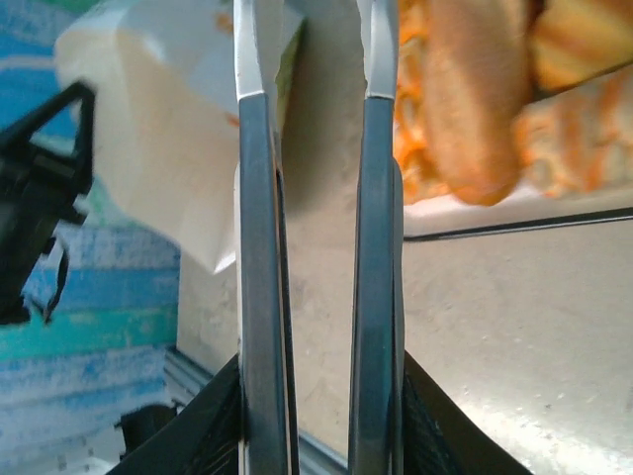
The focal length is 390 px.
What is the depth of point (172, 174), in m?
0.383
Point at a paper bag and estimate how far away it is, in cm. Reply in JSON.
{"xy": [154, 58], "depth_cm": 30.0}
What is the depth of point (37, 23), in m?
0.696
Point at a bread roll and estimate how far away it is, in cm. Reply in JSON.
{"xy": [478, 88], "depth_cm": 23.6}
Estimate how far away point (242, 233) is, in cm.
7.9
